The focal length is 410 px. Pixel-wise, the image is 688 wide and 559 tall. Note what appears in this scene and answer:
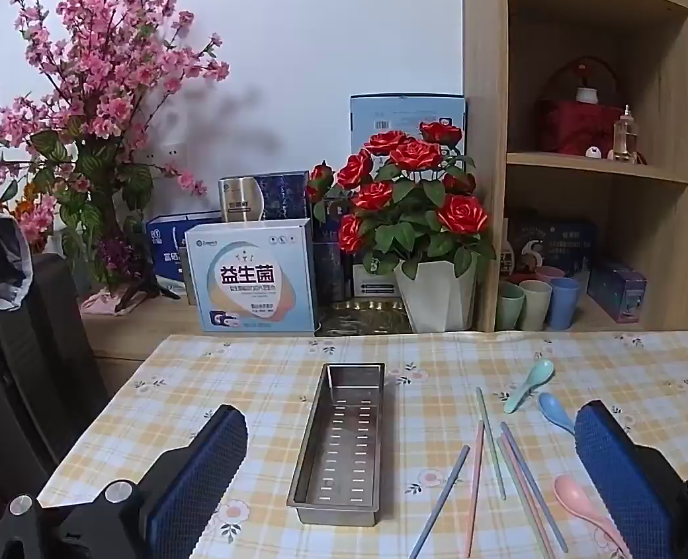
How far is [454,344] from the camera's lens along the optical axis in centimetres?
73.3

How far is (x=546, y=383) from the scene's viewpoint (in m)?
0.60

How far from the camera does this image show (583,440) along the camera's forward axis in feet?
0.31

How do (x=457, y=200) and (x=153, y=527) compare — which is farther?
(x=457, y=200)

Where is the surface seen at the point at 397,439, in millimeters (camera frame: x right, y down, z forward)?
(67, 216, 517)

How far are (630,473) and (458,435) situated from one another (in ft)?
1.59

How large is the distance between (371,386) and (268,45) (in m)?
0.89

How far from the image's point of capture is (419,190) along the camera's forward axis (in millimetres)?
635

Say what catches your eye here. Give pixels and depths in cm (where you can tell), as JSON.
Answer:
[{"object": "black chair", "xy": [14, 366]}, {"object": "rose pot", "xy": [425, 247], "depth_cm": 67.4}, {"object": "steel slotted tray", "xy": [343, 445], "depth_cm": 51.4}]

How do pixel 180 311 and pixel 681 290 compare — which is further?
pixel 180 311

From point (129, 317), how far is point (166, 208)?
0.34m

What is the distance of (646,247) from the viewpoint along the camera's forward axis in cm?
75.5

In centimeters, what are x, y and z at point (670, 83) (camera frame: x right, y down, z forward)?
(67.3, -43.5, 58.4)

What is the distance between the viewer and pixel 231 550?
356 millimetres

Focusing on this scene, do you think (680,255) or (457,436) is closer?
(457,436)

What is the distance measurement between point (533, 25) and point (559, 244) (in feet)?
1.93

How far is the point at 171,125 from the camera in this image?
3.480ft

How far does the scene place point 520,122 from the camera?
35.56 inches
